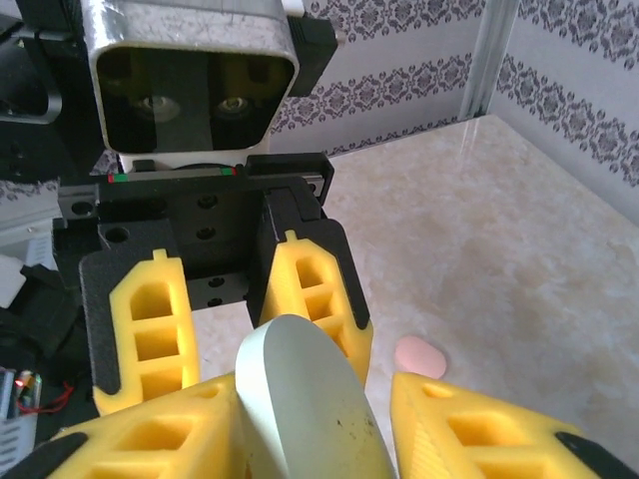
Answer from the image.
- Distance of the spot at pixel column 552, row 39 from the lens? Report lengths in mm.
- I'd say 625 millimeters.
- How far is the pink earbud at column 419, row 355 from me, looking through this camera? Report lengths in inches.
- Close to 16.9 inches.
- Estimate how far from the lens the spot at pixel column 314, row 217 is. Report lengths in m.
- The spot at pixel column 314, row 217 sits about 0.138 meters away.
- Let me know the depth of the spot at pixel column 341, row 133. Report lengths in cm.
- Roughly 77.1 centimeters from the viewpoint.
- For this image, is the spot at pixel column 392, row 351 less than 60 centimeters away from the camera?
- Yep.
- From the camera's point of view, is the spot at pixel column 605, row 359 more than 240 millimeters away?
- Yep.
